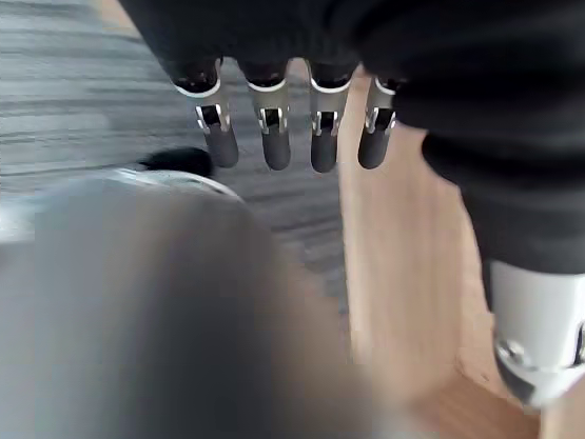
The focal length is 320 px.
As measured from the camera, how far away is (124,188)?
0.13 meters

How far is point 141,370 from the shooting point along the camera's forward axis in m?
0.10

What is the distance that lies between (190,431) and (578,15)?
0.11 metres

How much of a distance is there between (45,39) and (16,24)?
37mm

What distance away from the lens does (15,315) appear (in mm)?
118

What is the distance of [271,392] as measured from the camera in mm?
72

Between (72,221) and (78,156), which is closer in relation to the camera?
(72,221)

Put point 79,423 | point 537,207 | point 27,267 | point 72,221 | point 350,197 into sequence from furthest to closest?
point 350,197 > point 72,221 > point 27,267 > point 79,423 > point 537,207

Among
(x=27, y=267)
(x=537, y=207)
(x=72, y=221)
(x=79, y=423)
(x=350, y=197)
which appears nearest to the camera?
(x=537, y=207)

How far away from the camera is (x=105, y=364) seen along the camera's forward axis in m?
0.11

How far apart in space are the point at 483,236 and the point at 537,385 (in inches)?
1.40

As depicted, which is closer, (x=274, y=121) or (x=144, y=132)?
(x=274, y=121)

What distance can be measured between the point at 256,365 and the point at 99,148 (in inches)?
22.34

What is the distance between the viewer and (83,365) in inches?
4.18

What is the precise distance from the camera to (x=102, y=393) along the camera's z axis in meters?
0.10

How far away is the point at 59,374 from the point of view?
104mm

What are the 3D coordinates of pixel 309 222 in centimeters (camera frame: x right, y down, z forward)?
(4.1, 0.7, 73.4)

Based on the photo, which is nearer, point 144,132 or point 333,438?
point 333,438

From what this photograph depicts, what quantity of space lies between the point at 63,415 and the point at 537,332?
0.12 metres

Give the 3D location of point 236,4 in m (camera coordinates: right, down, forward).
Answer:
(-0.009, -0.036, 0.056)

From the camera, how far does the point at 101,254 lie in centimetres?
14.5

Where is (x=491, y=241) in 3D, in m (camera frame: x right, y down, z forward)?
(0.037, 0.004, 0.056)
